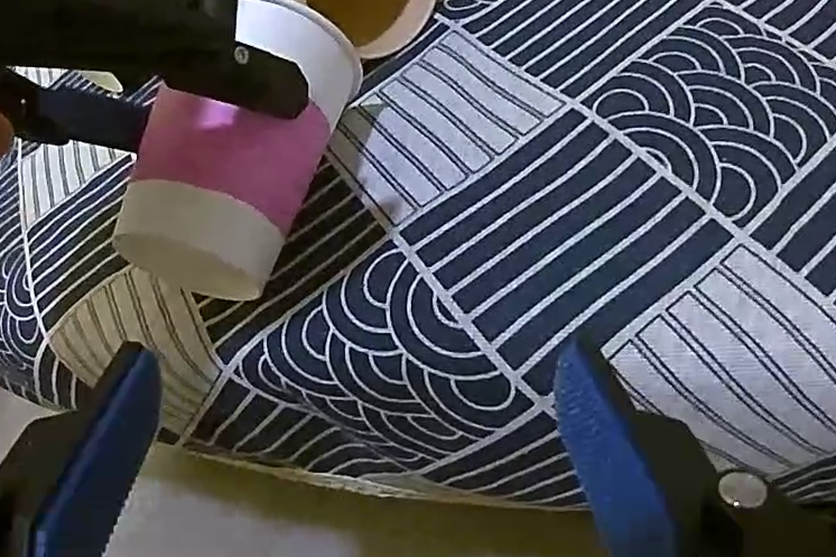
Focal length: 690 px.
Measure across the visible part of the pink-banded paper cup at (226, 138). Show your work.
Physical span ≈ 5.8 cm
Edges: (154, 105), (310, 178)
Apparent span = √((310 - 154)² + (178 - 105)²) = 172 px
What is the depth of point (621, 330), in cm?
16.7
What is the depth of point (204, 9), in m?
0.154
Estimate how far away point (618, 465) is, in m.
0.088
